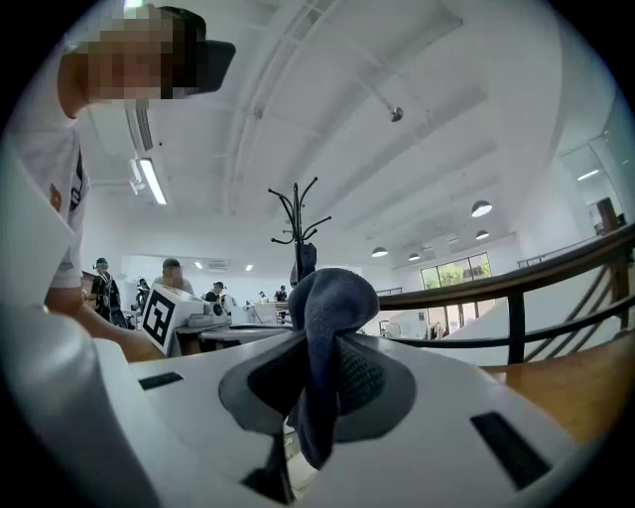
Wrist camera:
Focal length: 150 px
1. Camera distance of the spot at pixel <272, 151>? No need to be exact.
3.0 m
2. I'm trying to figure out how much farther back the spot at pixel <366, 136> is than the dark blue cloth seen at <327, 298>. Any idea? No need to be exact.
2.8 m
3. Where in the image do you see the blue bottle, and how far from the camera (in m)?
Not found
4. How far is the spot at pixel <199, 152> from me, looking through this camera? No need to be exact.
2.4 m
